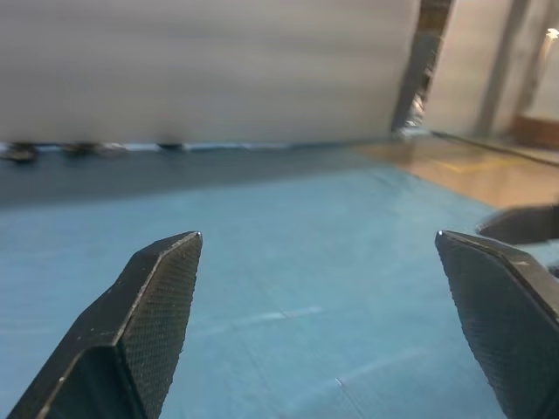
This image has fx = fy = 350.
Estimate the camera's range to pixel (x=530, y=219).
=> About 191 millimetres.
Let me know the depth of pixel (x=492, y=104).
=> I'd estimate 947 millimetres.
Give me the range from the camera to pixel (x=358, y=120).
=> About 816 millimetres from the camera.
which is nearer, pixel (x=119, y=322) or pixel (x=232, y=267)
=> Closer: pixel (x=119, y=322)
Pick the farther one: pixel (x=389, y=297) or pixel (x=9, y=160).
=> Pixel (x=9, y=160) is deeper.
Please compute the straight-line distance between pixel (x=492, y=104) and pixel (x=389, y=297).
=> Close to 929 millimetres.
